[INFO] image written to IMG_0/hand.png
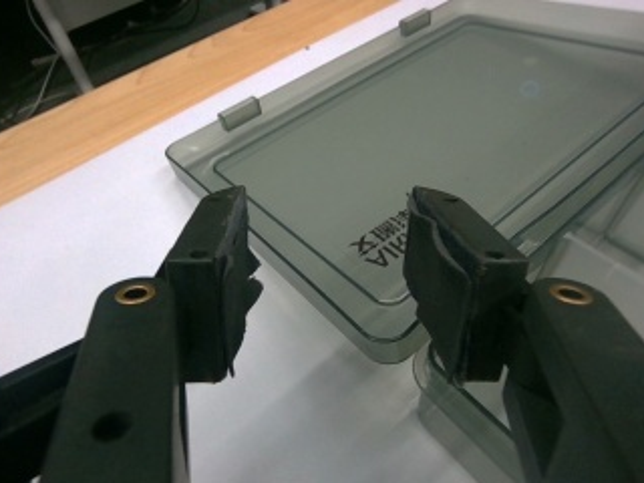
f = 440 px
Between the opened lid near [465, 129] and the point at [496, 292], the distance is 13 centimetres.
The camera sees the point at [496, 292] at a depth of 7 centimetres.
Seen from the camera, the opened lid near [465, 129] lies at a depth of 19 centimetres.
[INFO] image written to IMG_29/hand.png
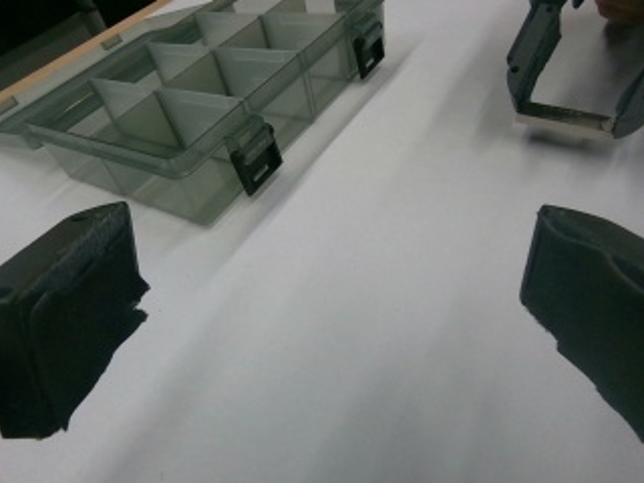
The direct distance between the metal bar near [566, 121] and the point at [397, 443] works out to 15 centimetres.
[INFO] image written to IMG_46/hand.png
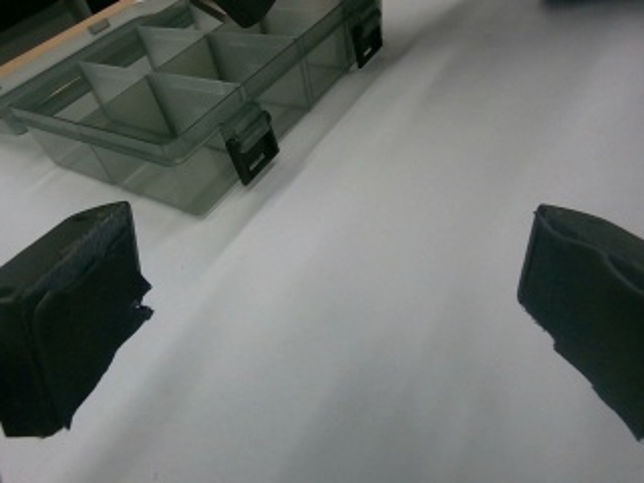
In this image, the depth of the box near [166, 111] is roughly 23 centimetres.
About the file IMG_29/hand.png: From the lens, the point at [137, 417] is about 15 centimetres away.
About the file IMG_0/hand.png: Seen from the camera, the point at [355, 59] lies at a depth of 24 centimetres.
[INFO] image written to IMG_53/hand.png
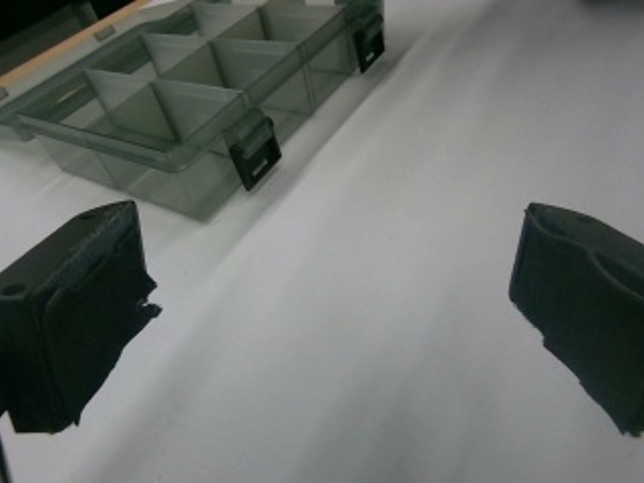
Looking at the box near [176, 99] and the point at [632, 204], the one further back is the box near [176, 99].
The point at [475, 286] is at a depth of 16 centimetres.
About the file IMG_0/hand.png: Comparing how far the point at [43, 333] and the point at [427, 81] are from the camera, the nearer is the point at [43, 333].
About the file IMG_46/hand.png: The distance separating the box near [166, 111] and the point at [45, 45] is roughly 36 centimetres.
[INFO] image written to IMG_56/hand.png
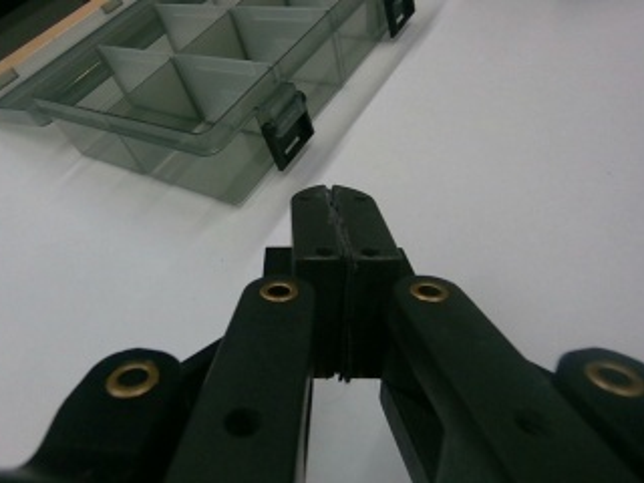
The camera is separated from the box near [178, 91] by 22 centimetres.
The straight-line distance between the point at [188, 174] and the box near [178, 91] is 6 centimetres.
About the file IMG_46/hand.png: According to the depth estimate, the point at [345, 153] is 22 centimetres from the camera.
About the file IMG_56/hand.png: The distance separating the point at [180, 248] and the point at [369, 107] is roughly 12 centimetres.
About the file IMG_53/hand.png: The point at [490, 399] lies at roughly 13 centimetres from the camera.
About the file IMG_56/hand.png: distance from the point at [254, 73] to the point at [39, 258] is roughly 13 centimetres
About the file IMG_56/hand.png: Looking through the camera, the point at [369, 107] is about 22 centimetres away.
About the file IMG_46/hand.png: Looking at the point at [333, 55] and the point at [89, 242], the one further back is the point at [333, 55].
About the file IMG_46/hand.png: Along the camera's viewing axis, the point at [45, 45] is 47 centimetres out.
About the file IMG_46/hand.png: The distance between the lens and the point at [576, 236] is 8 centimetres.
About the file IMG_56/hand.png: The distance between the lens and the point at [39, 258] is 20 centimetres.
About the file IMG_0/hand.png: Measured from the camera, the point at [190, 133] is 20 centimetres away.
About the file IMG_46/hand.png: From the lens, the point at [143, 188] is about 21 centimetres away.
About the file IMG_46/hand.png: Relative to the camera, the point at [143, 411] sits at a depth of 14 centimetres.
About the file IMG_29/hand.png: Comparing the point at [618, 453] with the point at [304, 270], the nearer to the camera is the point at [618, 453].
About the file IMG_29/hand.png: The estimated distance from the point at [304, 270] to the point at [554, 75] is 19 centimetres.
